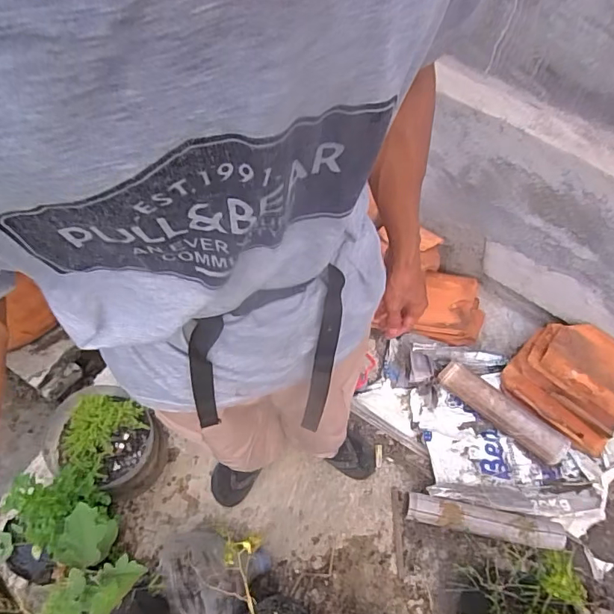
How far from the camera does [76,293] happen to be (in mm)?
374

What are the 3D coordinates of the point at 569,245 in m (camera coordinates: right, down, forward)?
(0.641, -0.147, 1.215)

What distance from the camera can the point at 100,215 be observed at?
267mm

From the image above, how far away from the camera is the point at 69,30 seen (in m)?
0.17

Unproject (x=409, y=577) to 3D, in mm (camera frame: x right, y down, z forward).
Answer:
(257, 681, 1178)

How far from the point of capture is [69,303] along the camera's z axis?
1.237 feet

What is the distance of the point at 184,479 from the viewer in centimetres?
127.3

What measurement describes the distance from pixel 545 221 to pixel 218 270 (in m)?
1.09

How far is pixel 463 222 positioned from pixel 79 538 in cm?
119.8

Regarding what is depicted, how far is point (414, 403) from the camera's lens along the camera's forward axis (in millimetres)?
1385

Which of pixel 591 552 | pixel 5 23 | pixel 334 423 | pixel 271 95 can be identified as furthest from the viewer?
pixel 591 552

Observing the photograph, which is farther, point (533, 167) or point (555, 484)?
point (555, 484)

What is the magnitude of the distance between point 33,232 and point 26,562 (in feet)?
3.44

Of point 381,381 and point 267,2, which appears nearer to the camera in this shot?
point 267,2

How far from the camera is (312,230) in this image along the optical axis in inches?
14.60

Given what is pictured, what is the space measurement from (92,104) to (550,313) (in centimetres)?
146.1

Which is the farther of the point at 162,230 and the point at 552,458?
the point at 552,458

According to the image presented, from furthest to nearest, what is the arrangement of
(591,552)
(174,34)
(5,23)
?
1. (591,552)
2. (174,34)
3. (5,23)

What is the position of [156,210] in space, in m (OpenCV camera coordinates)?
(-0.086, -0.055, 0.275)

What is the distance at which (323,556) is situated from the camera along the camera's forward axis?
1194 millimetres

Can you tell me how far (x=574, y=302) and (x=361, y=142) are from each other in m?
1.25

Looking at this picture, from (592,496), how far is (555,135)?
912mm

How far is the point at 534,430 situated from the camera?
1.29 metres
